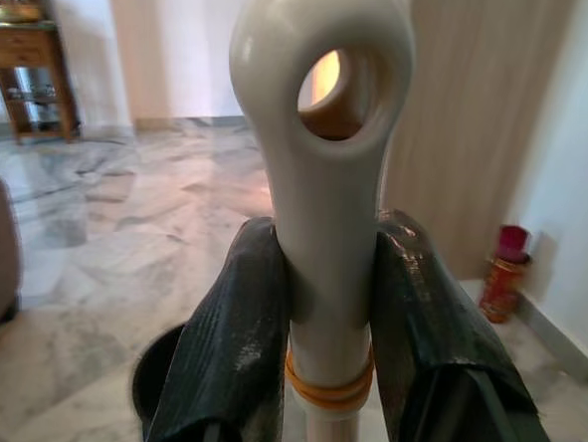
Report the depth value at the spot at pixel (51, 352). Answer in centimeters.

Seen from the camera, the spot at pixel (51, 352) lies at a depth of 111.9 cm.

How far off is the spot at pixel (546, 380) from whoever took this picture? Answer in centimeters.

The spot at pixel (546, 380) is at a depth of 107.0 cm.

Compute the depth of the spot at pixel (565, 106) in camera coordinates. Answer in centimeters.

From the lens, the spot at pixel (565, 106) is about 105.3 cm away.

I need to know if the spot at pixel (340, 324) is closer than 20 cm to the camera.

yes

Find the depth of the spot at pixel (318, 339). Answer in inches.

The spot at pixel (318, 339) sits 3.6 in from the camera.

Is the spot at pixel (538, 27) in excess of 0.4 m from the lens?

yes

